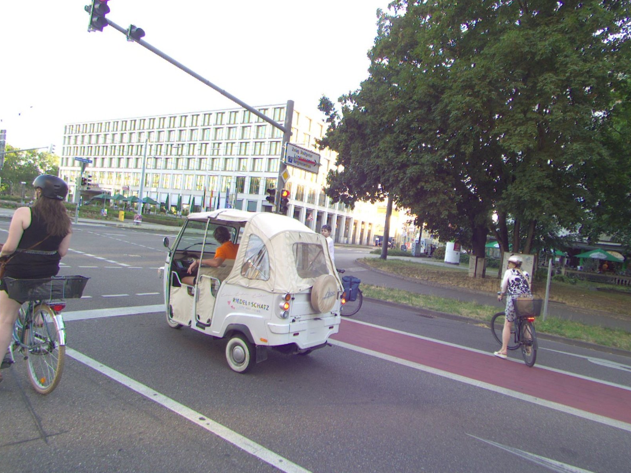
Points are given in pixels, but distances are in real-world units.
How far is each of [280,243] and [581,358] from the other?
656 cm

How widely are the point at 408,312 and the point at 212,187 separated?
64.2 metres

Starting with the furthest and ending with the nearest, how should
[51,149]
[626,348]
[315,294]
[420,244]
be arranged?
[420,244] → [51,149] → [626,348] → [315,294]

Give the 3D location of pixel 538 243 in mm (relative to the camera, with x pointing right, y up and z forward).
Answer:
(19204, -605, 32258)

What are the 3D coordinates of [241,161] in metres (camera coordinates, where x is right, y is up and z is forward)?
(-13.91, 13.86, 75.78)

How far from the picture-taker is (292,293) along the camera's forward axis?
4.06 m

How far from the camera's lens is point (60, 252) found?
11.6 ft

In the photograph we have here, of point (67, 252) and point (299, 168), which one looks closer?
point (67, 252)

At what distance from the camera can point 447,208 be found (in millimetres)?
13919

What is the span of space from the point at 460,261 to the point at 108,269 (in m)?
35.5

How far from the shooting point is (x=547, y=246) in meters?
32.0

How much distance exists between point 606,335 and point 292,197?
65.4 metres

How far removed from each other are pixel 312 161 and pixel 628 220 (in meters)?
13.3

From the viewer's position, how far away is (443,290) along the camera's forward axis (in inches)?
598

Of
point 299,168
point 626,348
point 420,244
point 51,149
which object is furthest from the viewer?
point 420,244

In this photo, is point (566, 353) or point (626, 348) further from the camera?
point (626, 348)

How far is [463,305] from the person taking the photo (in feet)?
39.5

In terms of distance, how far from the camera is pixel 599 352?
782 centimetres

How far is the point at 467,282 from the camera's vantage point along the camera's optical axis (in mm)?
16787

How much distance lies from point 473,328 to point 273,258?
661 cm

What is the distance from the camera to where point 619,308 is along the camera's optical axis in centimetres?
1339

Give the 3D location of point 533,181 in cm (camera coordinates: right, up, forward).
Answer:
(696, 169, 1202)
